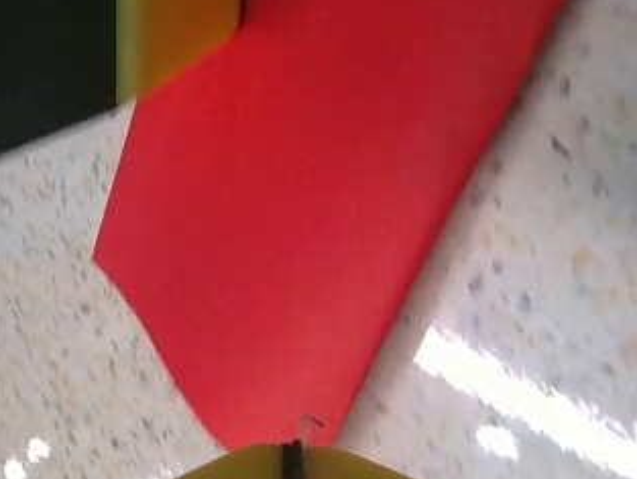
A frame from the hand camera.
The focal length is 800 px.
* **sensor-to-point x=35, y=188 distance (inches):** 9.2
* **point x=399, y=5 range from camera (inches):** 5.9
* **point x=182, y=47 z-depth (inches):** 6.2
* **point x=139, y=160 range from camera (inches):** 8.0
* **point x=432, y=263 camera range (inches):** 6.2
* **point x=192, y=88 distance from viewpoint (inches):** 7.4
